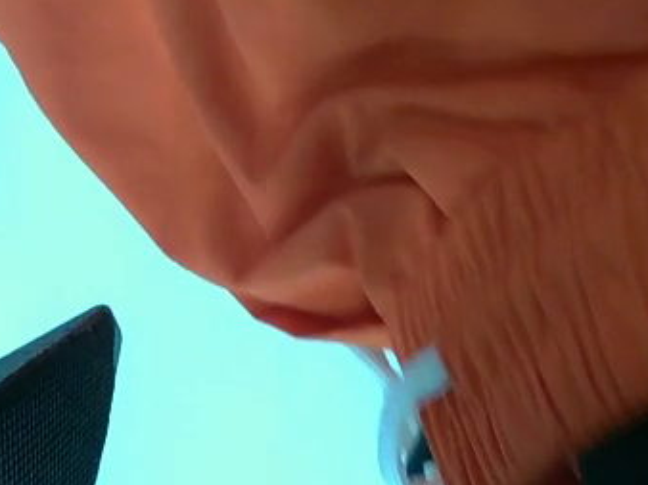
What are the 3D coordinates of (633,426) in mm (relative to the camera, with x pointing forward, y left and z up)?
(110, -47, -28)

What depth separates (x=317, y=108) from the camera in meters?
0.158

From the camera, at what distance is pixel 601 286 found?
11.2 cm

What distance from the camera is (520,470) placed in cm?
12.1

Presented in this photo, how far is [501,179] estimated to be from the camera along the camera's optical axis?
5.09 inches

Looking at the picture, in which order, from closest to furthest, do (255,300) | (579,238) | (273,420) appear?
(579,238)
(255,300)
(273,420)

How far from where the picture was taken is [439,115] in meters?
0.143

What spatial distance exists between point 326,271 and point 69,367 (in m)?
0.068

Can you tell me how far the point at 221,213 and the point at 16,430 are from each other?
3.98 inches

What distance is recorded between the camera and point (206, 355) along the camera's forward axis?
0.892ft

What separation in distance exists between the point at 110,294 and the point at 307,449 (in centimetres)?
9.7

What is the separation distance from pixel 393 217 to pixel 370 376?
9.7cm

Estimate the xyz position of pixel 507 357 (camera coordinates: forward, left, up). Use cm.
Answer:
(12.1, -3.0, -1.9)

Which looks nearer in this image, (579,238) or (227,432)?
(579,238)

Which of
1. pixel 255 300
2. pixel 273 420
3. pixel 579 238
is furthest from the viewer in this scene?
pixel 273 420

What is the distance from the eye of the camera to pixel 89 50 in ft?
0.672

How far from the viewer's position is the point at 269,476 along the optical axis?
0.277 metres

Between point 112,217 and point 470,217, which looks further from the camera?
point 112,217

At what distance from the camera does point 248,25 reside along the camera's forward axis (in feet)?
0.526

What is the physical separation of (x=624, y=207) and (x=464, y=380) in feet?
0.127

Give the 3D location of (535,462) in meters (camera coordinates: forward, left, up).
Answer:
(0.119, -0.034, -0.036)

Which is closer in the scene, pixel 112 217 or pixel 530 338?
pixel 530 338

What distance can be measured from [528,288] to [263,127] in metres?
0.077
